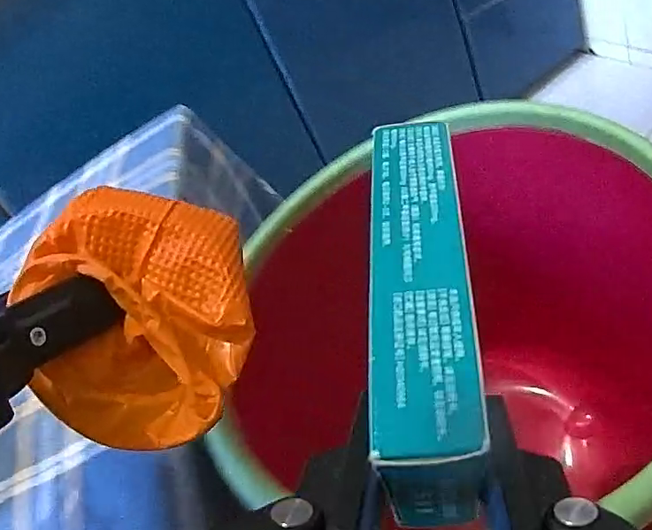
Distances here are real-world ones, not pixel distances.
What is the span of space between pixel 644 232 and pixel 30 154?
743 millimetres

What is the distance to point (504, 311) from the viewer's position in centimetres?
38.5

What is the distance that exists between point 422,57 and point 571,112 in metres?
0.775

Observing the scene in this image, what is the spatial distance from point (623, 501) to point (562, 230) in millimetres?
198

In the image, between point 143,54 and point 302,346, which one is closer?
point 302,346

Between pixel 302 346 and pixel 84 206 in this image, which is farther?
pixel 302 346

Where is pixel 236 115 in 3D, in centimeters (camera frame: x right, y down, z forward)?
(-14.6, -23.3, 82.9)

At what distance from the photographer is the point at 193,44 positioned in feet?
2.426

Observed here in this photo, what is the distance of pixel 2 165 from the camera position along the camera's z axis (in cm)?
66.0

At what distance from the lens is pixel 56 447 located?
9.21 inches

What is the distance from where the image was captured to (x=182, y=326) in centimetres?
16.1

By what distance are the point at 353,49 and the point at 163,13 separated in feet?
1.120

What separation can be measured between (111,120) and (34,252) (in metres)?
0.637

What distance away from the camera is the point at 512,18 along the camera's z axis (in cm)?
103.2

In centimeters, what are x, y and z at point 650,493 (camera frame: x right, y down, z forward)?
(9.9, 7.4, 13.8)

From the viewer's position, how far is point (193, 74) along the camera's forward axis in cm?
76.1

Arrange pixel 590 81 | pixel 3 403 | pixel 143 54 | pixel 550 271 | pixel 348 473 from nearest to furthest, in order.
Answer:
pixel 348 473, pixel 3 403, pixel 550 271, pixel 143 54, pixel 590 81

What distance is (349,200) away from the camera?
31.8 cm

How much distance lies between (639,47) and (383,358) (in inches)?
52.15

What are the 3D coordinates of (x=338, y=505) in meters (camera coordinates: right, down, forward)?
(0.001, 0.038, 0.080)

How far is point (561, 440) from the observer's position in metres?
0.388

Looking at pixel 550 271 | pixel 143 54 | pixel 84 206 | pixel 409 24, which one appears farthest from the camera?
pixel 409 24

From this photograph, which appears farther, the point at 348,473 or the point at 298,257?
the point at 298,257
